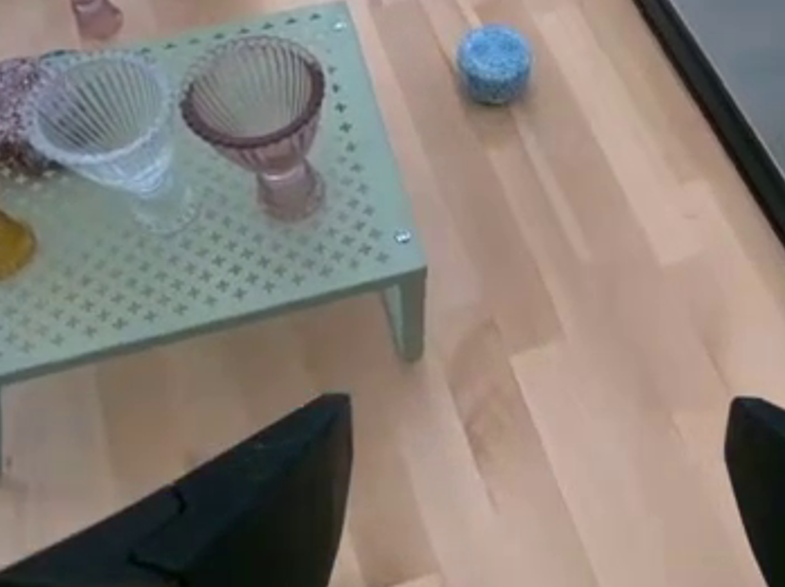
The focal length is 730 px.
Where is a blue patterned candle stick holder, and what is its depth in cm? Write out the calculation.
Position in the image: (495, 57)
Opposite edges: (494, 25), (494, 104)
Apparent size = 104 - 25 = 79 px
Real size ≈ 6.6 cm
Distance from the camera = focal length · real size / apparent size = 730 · 6.6 / 79 = 61.0 cm
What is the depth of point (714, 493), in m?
0.49
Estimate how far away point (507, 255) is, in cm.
56.8
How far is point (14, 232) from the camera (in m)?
0.39
